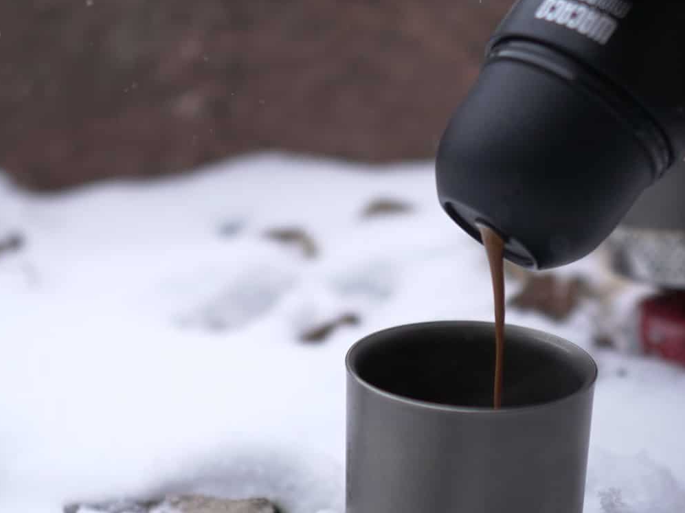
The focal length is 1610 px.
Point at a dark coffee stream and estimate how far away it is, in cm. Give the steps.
Pixel: (499, 304)
Opposite edges: (488, 227), (499, 407)
Size in pixels = √((499 − 488)² + (407 − 227)²) = 180 px
Actual size ≈ 5.5 cm
Distance from the camera = focal length × actual size ÷ size in pixels = 1610 × 5.5 ÷ 180 = 49.2 cm
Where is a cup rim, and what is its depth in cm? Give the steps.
Pixel: (459, 324)
Opposite edges: (345, 363), (598, 370)
Size in pixels = √((598 − 345)² + (370 − 363)²) = 253 px
Actual size ≈ 8.2 cm
Distance from the camera = focal length × actual size ÷ size in pixels = 1610 × 8.2 ÷ 253 = 52.2 cm
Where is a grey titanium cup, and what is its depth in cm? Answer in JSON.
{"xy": [470, 454], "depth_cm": 47.1}
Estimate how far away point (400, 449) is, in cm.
47.8
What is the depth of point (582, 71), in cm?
45.7
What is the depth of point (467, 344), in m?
0.54
